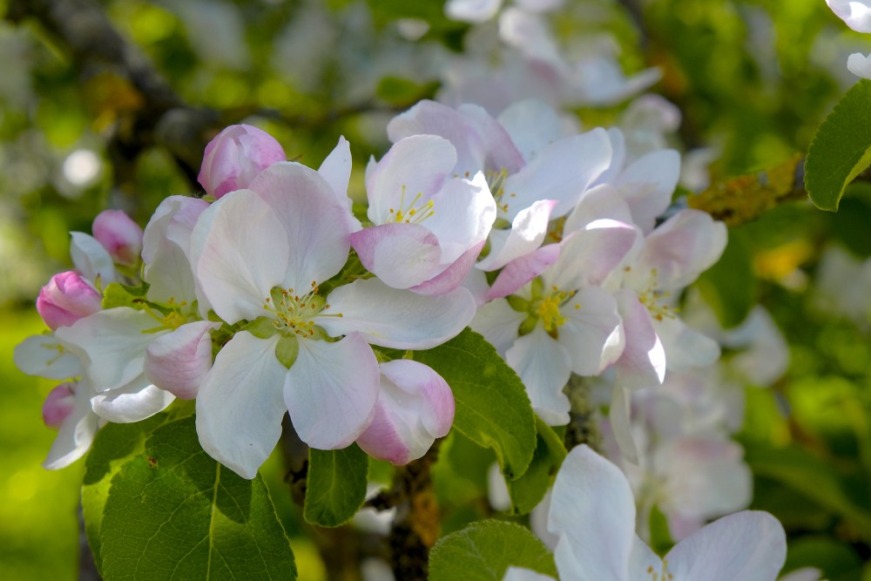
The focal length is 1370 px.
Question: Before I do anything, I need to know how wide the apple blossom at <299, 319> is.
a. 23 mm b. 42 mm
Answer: b

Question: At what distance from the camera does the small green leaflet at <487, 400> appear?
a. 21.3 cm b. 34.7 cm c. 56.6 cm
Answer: a

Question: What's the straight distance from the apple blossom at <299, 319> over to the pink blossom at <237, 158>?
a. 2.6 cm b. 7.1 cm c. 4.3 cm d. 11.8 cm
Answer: a

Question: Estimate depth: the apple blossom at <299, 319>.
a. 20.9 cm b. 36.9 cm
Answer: a

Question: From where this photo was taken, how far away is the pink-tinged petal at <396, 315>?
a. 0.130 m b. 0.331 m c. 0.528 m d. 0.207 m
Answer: d

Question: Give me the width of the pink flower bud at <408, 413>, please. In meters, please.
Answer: 0.015 m

